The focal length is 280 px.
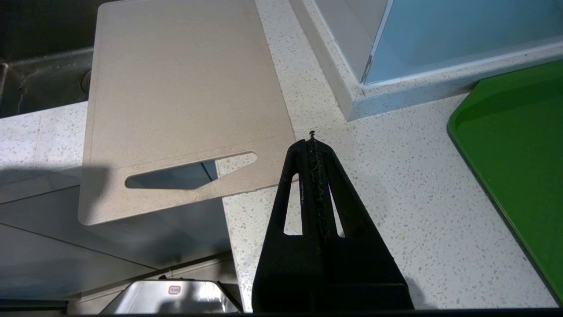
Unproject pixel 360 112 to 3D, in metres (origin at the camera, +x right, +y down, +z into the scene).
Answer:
(0.093, -0.057, 0.339)

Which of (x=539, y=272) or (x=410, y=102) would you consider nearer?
(x=539, y=272)

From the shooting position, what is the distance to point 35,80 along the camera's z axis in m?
0.669

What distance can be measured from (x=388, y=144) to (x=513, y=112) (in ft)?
0.562

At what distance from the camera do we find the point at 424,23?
0.271m

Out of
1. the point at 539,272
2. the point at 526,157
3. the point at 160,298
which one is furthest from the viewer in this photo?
the point at 160,298

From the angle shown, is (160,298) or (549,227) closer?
(549,227)

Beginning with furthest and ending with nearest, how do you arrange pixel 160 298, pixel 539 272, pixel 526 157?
pixel 160 298 → pixel 526 157 → pixel 539 272

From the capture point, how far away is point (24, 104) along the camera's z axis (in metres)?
0.657

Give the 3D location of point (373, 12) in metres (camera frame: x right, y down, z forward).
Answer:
(0.085, -0.139, 0.266)

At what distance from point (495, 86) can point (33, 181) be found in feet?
1.856

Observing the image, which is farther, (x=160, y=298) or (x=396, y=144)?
(x=160, y=298)

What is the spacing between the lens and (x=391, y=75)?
322 mm

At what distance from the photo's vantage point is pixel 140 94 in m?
0.359

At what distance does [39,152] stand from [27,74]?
53.5 centimetres

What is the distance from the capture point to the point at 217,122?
0.343 meters

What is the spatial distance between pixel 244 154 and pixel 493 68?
0.314 m

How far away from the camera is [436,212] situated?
286 mm

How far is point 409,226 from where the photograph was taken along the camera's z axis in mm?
280

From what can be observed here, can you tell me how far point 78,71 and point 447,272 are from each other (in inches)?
32.58

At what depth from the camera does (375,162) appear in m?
0.318

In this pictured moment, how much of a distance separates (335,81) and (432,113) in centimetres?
12.6

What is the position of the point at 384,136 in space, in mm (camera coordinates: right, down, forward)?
(119, -28, 334)
